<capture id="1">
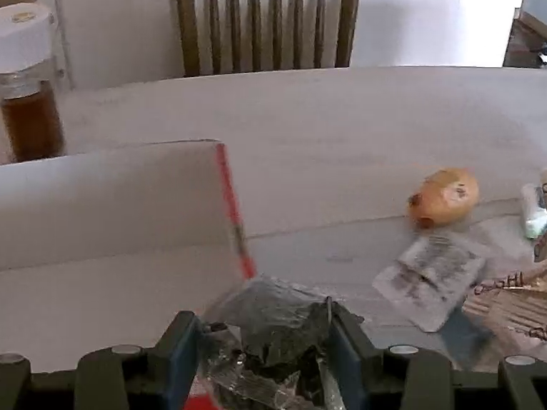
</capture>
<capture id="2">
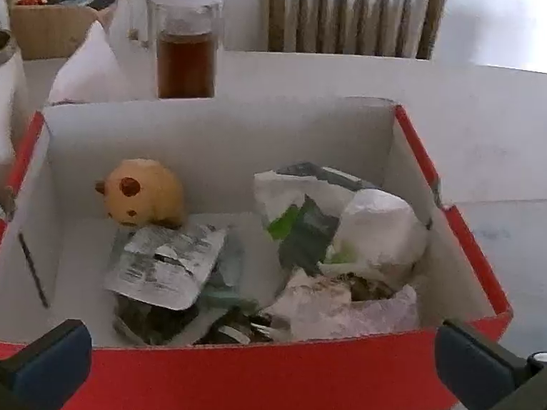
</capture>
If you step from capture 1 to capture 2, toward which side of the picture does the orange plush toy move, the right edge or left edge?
Left edge.
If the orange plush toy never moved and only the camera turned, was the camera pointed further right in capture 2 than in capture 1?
Yes.
